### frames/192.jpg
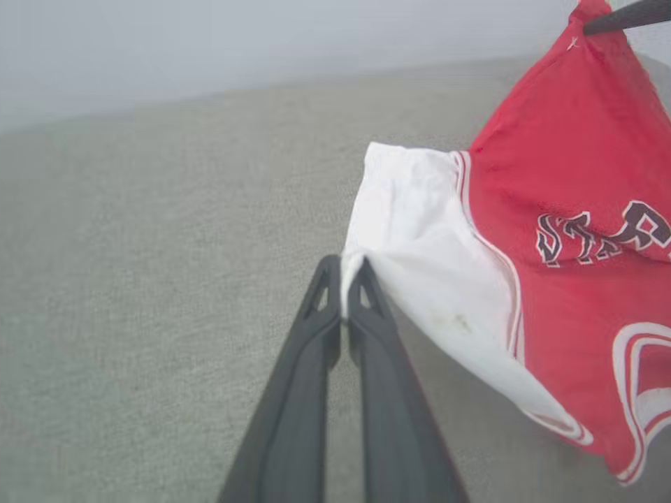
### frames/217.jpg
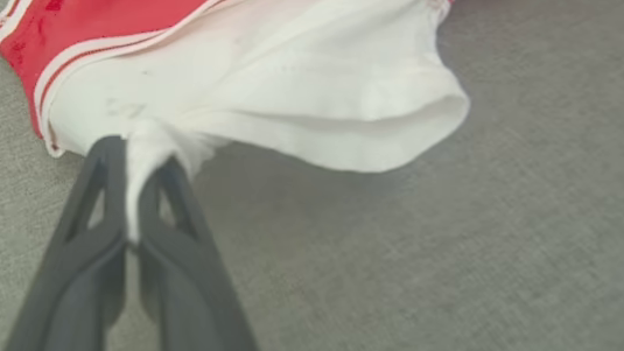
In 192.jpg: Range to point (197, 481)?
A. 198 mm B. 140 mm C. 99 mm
A

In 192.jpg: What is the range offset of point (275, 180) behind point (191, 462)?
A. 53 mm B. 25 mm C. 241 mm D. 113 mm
D

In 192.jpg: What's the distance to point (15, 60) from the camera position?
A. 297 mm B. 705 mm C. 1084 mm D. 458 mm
D

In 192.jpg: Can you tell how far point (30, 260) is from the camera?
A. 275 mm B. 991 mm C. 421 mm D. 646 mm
A

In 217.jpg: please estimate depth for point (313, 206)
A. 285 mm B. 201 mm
B

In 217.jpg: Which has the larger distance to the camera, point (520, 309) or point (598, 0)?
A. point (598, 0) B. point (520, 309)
A

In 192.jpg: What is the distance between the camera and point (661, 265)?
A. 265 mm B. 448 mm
A

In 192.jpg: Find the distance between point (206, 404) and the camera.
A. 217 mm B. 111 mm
A

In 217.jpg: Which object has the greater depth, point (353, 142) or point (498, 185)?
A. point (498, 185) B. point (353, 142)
A

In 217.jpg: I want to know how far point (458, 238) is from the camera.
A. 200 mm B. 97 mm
A

